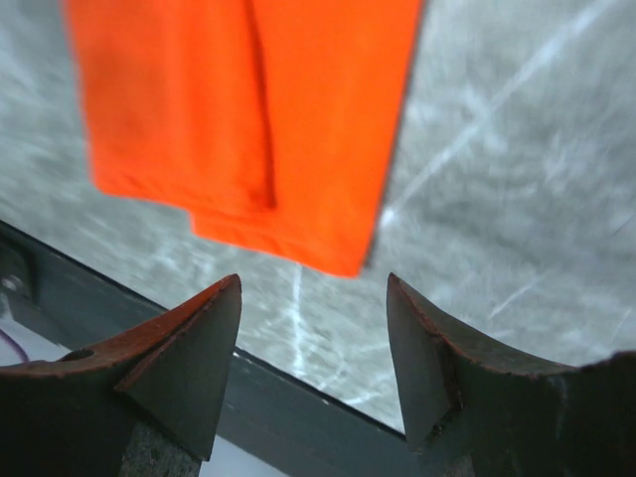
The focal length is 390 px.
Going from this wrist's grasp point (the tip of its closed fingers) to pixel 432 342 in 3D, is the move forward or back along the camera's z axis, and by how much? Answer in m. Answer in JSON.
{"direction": "back", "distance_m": 0.065}

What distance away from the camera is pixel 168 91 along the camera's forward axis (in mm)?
214

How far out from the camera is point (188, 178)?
0.227 m

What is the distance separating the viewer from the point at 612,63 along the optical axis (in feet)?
0.468

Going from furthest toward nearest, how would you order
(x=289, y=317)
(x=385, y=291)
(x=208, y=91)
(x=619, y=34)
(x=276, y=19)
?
(x=289, y=317) > (x=385, y=291) > (x=208, y=91) > (x=276, y=19) > (x=619, y=34)

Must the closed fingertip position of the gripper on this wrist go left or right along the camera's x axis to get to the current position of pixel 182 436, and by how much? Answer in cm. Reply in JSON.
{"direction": "left", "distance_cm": 2.8}

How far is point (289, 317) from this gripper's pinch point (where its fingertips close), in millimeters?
123

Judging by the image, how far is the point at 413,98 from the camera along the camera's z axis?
17.4 cm

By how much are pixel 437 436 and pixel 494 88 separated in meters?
0.139

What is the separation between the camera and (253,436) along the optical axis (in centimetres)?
33.9

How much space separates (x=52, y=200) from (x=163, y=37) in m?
0.186

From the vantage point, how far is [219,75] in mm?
197

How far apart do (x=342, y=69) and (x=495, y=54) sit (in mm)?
64

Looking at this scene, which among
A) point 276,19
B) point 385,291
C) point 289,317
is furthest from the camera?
point 289,317

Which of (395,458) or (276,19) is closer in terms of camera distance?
(276,19)

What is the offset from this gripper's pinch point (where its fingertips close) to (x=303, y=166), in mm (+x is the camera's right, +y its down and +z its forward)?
(-6, -55, 54)

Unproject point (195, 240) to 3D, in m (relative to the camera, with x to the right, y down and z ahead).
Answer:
(-0.089, 0.003, 0.267)

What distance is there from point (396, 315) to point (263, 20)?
0.482ft

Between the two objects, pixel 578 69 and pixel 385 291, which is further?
pixel 385 291

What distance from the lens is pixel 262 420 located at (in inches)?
12.81

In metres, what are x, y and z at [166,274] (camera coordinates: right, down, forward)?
(-0.121, 0.029, 0.295)

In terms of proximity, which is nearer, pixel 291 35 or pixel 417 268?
pixel 291 35

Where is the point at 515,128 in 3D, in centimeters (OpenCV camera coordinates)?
(8.0, -4.6, 16.4)

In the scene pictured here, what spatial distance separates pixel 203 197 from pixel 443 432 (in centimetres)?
19.0

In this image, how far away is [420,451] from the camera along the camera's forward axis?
0.092 metres

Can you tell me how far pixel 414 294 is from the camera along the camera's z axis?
4.76 inches

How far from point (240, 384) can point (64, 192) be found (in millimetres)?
204
